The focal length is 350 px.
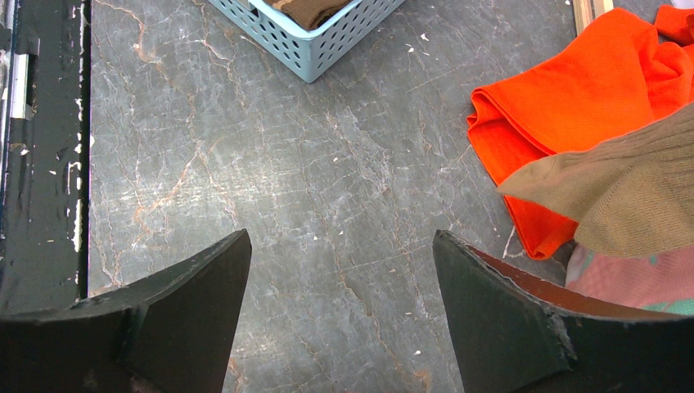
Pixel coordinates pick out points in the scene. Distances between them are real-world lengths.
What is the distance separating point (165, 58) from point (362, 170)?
231 millimetres

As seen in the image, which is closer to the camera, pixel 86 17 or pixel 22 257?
pixel 22 257

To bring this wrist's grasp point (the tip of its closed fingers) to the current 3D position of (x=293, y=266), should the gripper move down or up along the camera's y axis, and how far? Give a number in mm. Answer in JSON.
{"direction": "down", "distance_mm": 44}

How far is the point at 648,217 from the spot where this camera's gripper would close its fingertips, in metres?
0.148

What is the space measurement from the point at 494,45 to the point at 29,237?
50.0cm

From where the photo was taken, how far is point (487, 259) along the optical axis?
0.108 metres

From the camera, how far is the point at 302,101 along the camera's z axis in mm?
360

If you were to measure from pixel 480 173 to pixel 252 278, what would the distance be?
0.244m

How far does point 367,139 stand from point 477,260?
263mm

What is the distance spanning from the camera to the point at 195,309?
0.309 feet

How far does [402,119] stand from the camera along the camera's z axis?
367 mm

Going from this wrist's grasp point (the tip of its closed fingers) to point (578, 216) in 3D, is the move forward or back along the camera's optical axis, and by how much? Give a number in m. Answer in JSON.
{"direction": "forward", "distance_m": 0.052}

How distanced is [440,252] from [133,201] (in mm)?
287

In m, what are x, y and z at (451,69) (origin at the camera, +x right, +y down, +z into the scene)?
(0.118, -0.143, 0.391)

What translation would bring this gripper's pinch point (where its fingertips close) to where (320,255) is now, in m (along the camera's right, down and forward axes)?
(-0.021, 0.035, 0.170)

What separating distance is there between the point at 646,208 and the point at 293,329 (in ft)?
0.830

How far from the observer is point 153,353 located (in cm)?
7.4

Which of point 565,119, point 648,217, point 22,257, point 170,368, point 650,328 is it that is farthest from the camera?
point 565,119

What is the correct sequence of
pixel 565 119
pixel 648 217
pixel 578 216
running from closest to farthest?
pixel 648 217
pixel 578 216
pixel 565 119

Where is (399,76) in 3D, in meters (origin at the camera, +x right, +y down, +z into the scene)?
(0.059, -0.131, 0.381)

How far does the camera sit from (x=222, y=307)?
11.4 cm

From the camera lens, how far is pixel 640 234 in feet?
0.556

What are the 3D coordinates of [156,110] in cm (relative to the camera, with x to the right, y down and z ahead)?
(-18.2, -8.4, 34.0)

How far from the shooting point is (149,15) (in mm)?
369

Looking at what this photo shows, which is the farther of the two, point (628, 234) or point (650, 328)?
point (628, 234)

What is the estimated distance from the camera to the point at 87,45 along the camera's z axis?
1.153 feet

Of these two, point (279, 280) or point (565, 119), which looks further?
point (565, 119)
